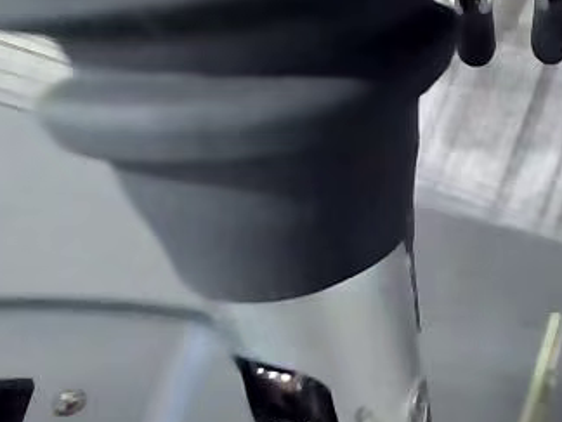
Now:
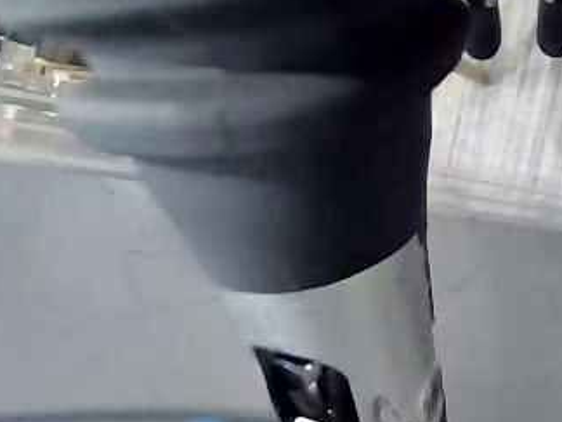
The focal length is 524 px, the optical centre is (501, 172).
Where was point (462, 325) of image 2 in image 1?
hidden
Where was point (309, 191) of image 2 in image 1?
on the gripper
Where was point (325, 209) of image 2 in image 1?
on the gripper
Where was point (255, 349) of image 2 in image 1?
on the gripper
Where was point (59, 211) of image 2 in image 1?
hidden
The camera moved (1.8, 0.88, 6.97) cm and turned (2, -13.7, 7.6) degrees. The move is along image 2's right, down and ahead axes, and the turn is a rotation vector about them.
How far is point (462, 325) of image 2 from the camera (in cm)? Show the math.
In image 1: hidden, so can't triangulate
Estimated depth ≈ 17.3 cm
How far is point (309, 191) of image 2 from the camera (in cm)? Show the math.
In image 1: it moves with the camera, so can't triangulate
Estimated depth ≈ 5.3 cm
